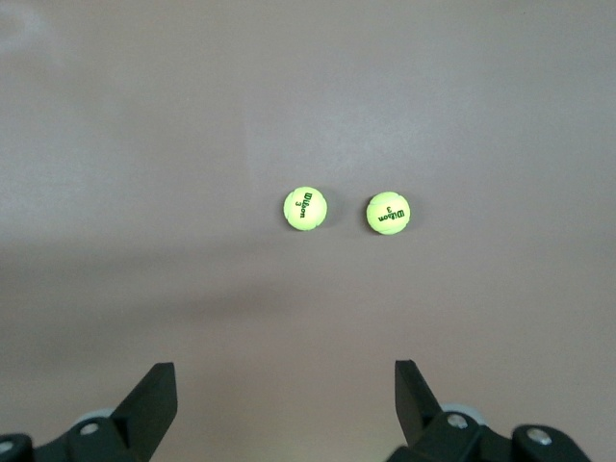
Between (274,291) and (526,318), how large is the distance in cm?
45.3

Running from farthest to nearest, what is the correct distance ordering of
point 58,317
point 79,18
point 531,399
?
point 531,399
point 58,317
point 79,18

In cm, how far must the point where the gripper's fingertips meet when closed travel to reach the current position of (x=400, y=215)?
44.5

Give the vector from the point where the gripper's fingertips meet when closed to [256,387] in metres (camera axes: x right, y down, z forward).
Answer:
(-0.086, 0.220, 0.507)

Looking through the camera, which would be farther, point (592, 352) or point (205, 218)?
point (592, 352)

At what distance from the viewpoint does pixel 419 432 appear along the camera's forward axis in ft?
0.386

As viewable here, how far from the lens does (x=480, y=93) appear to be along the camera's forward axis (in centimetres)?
60.8

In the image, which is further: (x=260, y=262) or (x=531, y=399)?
(x=531, y=399)

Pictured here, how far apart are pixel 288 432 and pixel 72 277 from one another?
47.3 centimetres

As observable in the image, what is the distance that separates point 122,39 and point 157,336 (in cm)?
49.5

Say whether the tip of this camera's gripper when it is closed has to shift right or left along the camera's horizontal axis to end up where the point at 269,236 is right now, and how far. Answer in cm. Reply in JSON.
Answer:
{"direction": "left", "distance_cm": 5.8}

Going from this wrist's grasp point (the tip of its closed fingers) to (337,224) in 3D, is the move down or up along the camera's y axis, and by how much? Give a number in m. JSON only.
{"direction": "up", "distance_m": 0.073}

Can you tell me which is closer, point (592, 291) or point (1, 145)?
point (1, 145)

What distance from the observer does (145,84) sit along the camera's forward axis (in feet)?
1.955

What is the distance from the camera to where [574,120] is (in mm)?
617

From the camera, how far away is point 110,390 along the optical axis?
66.5 cm

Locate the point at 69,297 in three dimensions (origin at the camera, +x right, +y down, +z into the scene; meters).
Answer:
(-0.417, 0.113, 0.641)

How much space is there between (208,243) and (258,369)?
0.793ft

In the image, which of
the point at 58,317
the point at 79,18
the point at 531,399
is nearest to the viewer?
the point at 79,18

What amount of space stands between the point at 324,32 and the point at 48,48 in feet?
1.440

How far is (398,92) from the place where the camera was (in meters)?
0.606

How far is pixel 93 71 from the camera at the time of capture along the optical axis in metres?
0.591

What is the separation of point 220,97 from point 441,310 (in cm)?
52.2

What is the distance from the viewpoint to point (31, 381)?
2.163 feet

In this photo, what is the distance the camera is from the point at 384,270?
64.8 cm

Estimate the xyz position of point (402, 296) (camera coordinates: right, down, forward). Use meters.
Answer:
(0.163, 0.113, 0.654)

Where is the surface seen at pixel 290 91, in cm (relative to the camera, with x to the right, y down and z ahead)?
(-3.2, -22.8, 60.2)
